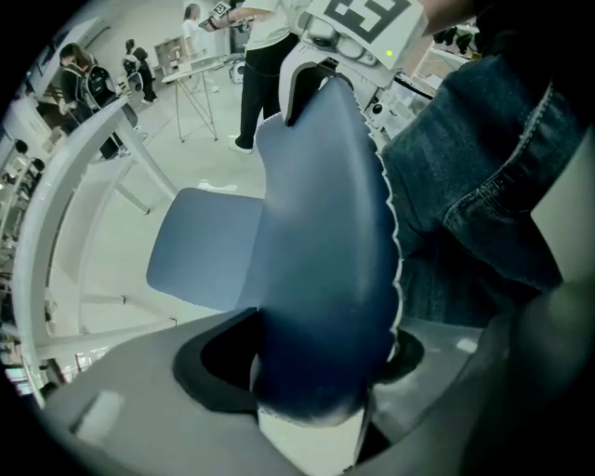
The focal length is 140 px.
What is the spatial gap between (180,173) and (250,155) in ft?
2.049

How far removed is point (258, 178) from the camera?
1.017 m

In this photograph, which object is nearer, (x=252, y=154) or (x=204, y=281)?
(x=204, y=281)

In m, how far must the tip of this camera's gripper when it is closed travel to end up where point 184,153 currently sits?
1.626

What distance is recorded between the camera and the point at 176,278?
342 mm

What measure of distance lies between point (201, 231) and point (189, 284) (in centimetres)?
16.7

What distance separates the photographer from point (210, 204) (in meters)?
0.431

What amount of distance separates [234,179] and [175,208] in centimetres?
66.9

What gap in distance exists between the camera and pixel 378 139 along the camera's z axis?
5.014ft

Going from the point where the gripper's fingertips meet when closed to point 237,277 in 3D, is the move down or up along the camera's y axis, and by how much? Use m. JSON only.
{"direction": "down", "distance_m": 0.055}

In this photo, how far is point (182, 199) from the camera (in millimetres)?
419

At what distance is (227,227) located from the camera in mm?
414

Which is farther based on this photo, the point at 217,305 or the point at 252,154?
the point at 252,154

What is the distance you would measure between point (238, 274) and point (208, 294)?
0.108 meters

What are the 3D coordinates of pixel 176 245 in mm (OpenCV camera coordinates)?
(-399, 21, 371)

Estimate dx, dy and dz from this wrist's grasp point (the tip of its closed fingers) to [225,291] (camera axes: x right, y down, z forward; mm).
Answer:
(-214, 94, 246)

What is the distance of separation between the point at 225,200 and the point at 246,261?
233mm

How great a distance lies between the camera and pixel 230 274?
0.371 m

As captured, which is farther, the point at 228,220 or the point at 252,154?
the point at 252,154

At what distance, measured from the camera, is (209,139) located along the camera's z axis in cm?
106.2

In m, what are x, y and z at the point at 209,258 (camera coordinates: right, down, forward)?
(-0.267, 0.059, 0.377)

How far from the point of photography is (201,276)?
358mm

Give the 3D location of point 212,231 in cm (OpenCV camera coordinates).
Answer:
(-27.4, -2.4, 40.4)

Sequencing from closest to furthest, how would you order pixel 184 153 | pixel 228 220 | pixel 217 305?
1. pixel 217 305
2. pixel 228 220
3. pixel 184 153

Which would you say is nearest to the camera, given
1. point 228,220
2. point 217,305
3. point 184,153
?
point 217,305

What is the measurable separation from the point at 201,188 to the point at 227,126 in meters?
0.838
